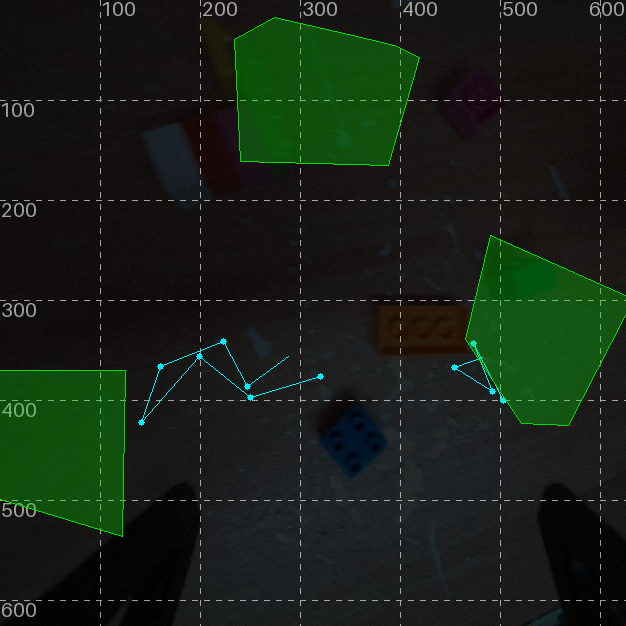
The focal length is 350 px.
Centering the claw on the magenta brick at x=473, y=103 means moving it 74mm right and 94mm up.
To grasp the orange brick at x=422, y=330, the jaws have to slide right.
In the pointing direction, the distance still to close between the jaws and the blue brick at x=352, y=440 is 93mm.
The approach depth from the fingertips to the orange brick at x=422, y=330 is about 143mm.
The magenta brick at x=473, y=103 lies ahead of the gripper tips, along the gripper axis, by 212mm.
